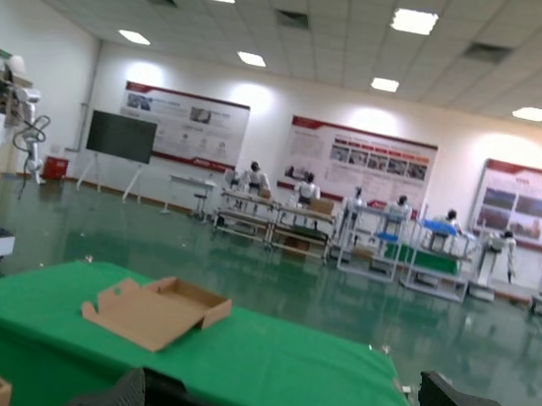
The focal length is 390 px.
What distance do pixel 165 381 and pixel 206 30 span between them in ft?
25.138

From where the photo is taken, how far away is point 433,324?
462.4cm

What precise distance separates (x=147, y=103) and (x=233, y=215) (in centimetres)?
357.7

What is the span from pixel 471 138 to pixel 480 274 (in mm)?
2869

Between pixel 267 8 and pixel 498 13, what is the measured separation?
308.2cm

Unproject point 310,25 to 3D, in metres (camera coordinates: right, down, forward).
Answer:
(0.606, -2.762, 6.061)

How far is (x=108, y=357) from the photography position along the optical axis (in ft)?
2.757

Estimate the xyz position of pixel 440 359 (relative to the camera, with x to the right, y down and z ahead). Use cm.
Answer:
(155.2, 143.7, 351.8)

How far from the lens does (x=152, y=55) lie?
8848 mm

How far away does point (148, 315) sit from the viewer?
3.507 feet

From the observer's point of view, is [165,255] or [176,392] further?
[165,255]

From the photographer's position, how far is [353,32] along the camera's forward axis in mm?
5967

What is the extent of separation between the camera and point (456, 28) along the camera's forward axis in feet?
16.930

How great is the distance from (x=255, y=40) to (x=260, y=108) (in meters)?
1.649

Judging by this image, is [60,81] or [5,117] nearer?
[5,117]

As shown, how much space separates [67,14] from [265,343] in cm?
911.1

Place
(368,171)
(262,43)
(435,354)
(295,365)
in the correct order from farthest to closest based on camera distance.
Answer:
(368,171), (262,43), (435,354), (295,365)

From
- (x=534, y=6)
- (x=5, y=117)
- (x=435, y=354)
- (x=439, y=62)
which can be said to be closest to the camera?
(x=5, y=117)

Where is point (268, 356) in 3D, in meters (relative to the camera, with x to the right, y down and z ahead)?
(-0.009, 0.425, 1.053)

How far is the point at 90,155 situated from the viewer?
27.529 ft

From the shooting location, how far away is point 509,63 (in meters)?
5.724

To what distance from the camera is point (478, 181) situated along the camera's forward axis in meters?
7.950

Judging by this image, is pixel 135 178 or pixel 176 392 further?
pixel 135 178
